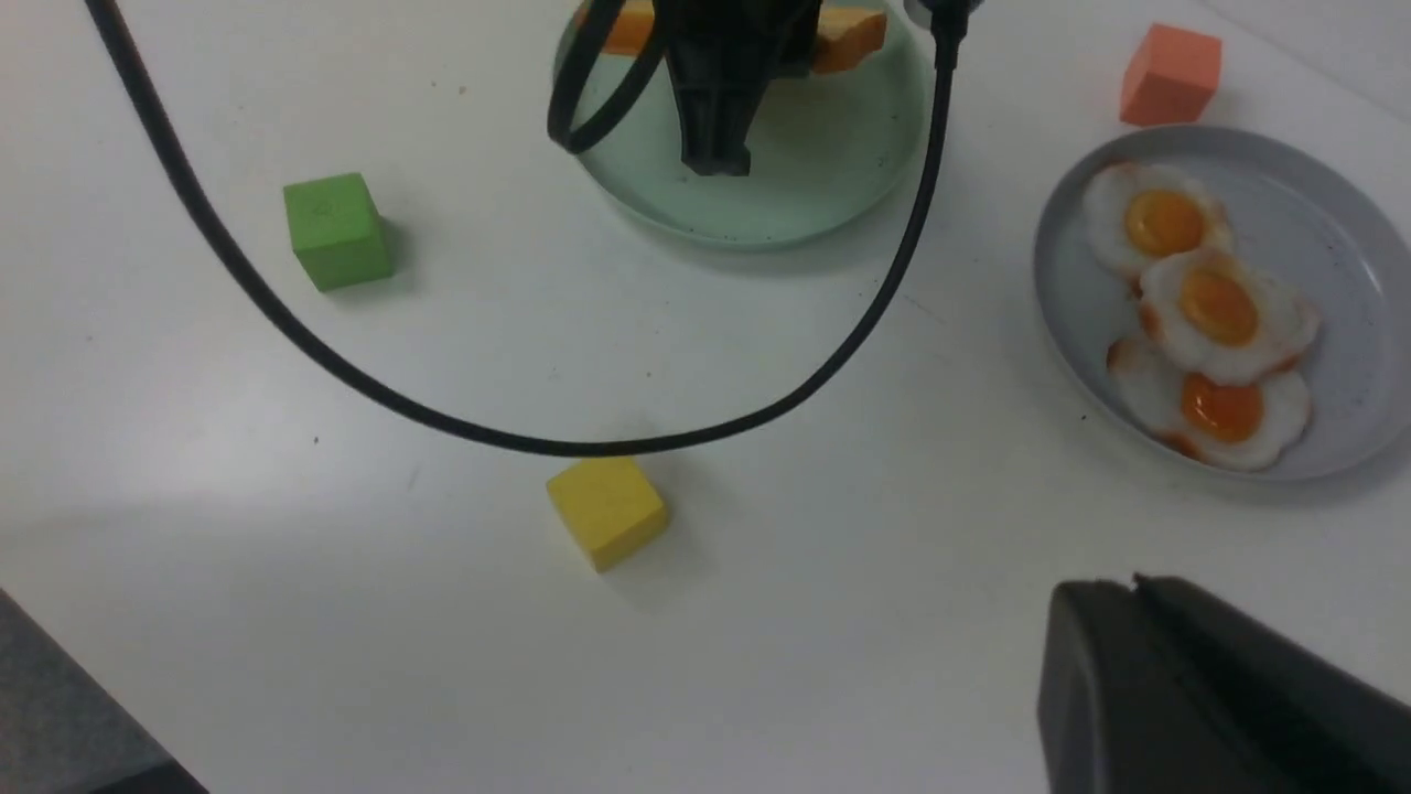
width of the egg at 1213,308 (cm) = 8.0
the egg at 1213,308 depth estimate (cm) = 45.7
